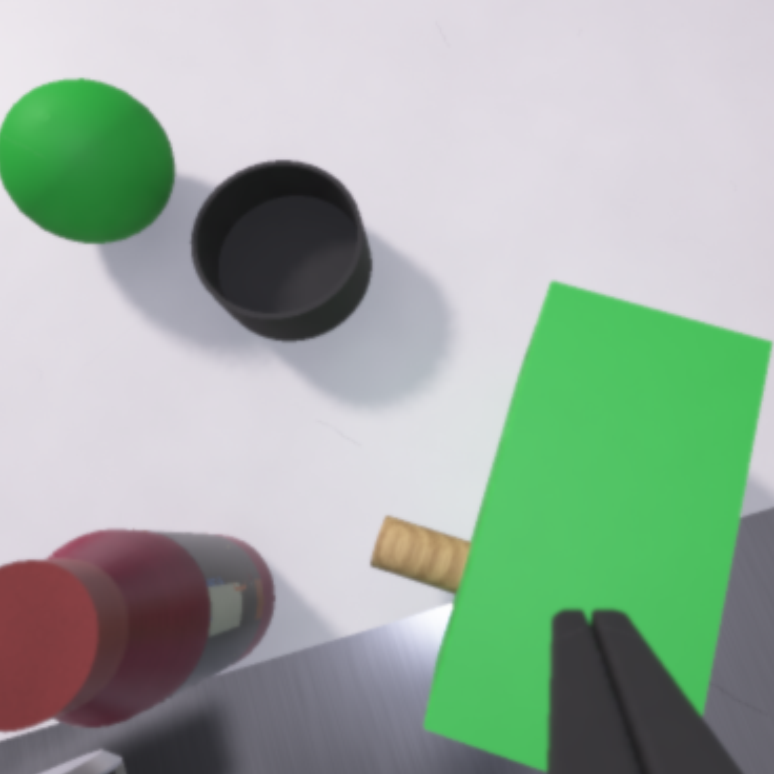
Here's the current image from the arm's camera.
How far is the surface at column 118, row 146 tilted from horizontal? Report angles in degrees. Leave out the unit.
47
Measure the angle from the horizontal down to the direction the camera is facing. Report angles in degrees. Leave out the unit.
76
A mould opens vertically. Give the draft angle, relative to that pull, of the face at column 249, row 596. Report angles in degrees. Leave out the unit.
0
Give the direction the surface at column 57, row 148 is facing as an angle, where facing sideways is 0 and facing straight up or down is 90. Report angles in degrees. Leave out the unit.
68
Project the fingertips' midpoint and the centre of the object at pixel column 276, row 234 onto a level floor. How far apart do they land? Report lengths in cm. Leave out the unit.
14.2
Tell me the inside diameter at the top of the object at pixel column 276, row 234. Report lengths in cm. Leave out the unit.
5.5
